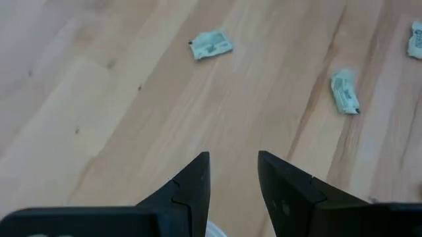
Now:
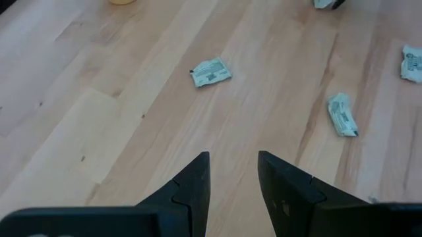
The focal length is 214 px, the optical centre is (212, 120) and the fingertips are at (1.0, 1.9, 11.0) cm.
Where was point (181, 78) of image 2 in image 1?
[180, 50]
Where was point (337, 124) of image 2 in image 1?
[339, 101]
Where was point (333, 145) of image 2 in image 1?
[334, 123]
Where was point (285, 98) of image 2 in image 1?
[287, 74]
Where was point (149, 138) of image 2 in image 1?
[146, 111]
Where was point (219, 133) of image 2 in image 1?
[218, 108]
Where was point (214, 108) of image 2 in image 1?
[213, 83]
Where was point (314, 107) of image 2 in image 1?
[316, 84]
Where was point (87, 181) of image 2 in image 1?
[82, 154]
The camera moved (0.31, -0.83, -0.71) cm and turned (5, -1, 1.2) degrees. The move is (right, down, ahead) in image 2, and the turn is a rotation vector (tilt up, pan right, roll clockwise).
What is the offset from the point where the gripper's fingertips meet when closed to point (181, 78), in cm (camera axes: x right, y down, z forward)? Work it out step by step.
In image 1: (180, 50)
Lens distortion: small
Corrected for the turn = (180, 50) rotated by (-5, 1, -1.2) degrees = (183, 71)
Disparity in y = 71 − 78 = -7 px, too small to triangulate
Depth by eye ≈ 28.8 cm
Right of the camera = (x − centre x) × depth ÷ focal length = (181 − 212) × 28.8 ÷ 214 = -4.2 cm
Down from the camera = (y − centre y) × depth ÷ focal length = (78 − 120) × 28.8 ÷ 214 = -5.7 cm
Offset = (right, down, depth) − fingertips = (-4.2, -5.7, 28.8) − (1.0, 1.9, 11.0) = (-5.2, -7.6, 17.8) cm
Is that point where the fingertips would close? no
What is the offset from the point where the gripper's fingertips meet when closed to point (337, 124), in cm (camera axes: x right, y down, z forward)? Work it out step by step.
In image 1: (339, 101)
Lens distortion: small
Corrected for the turn = (339, 101) rotated by (-5, 1, -1.2) degrees = (343, 117)
Disparity in y = 117 − 124 = -7 px, too small to triangulate
Depth by eye ≈ 25.5 cm
Right of the camera = (x − centre x) × depth ÷ focal length = (337 − 212) × 25.5 ÷ 214 = 14.9 cm
Down from the camera = (y − centre y) × depth ÷ focal length = (124 − 120) × 25.5 ÷ 214 = 0.5 cm
Offset = (right, down, depth) − fingertips = (14.9, 0.5, 25.5) − (1.0, 1.9, 11.0) = (13.9, -1.4, 14.5) cm
Is that point where the fingertips would close? no
